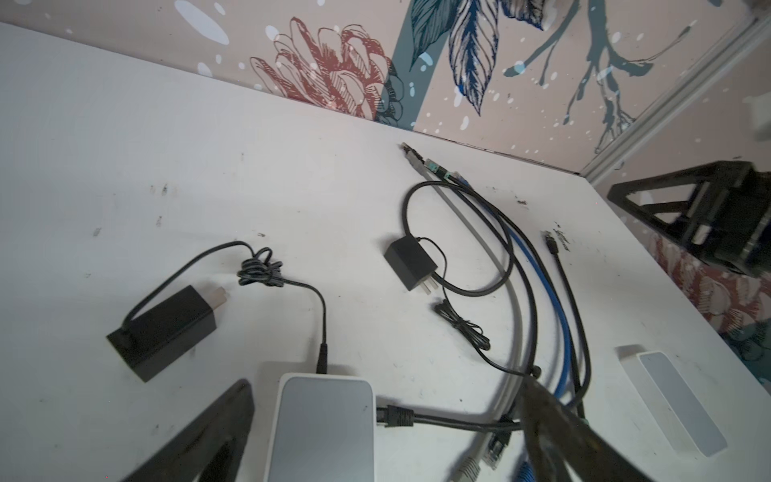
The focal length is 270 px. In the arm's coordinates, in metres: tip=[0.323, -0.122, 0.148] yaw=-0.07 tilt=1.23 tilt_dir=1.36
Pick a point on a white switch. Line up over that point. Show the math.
White switch: pixel (325, 426)
Where the gripper would land: (316, 442)
Error right in the picture ~ 0.004 m
Error up in the picture ~ 0.007 m
Picture right, in the arm's axes = (cos(yaw), sin(yaw)) = (cos(-0.07), sin(-0.07)) = (0.998, -0.070)
Picture up, in the arm's axes = (-sin(yaw), cos(yaw)) = (0.070, 0.998)
Move = error right * picture right + error up * picture up = 0.004 * (0.998, -0.070) + 0.007 * (0.070, 0.998) = (0.004, 0.007) m
Target = tip + move = (0.323, -0.122) + (0.004, 0.007) = (0.327, -0.115) m
Distance to move = sqrt(0.004**2 + 0.007**2) = 0.008 m
Lined up to begin with (within 0.02 m)? 0.008 < 0.02, so yes
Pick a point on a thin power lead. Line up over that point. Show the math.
Thin power lead: pixel (321, 358)
Where the gripper would land: (316, 442)
Error right in the picture ~ -0.002 m
Error up in the picture ~ 0.050 m
Picture right, in the arm's axes = (cos(yaw), sin(yaw)) = (cos(-0.07), sin(-0.07)) = (0.998, -0.070)
Picture up, in the arm's axes = (-sin(yaw), cos(yaw)) = (0.070, 0.998)
Move = error right * picture right + error up * picture up = -0.002 * (0.998, -0.070) + 0.050 * (0.070, 0.998) = (0.002, 0.050) m
Target = tip + move = (0.323, -0.122) + (0.002, 0.050) = (0.325, -0.072) m
Distance to move = sqrt(0.002**2 + 0.050**2) = 0.050 m
Lined up to begin with (within 0.02 m)? 0.050 >= 0.02, so no
